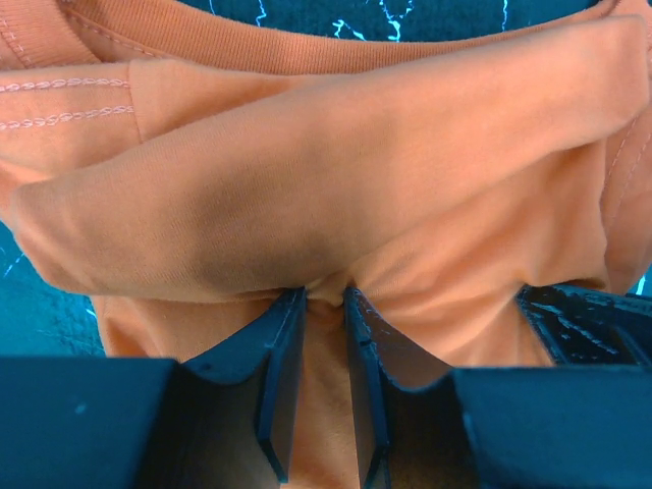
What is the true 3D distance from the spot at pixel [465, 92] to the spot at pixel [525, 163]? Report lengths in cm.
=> ~3.3 centimetres.
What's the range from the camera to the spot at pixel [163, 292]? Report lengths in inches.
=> ~4.6 inches.
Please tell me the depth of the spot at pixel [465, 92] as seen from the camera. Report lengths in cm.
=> ~11.8 centimetres.
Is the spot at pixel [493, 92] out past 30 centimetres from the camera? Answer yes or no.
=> No.
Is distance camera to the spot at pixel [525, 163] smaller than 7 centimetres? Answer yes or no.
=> No.
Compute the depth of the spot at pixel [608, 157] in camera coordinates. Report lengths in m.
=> ~0.147 metres.
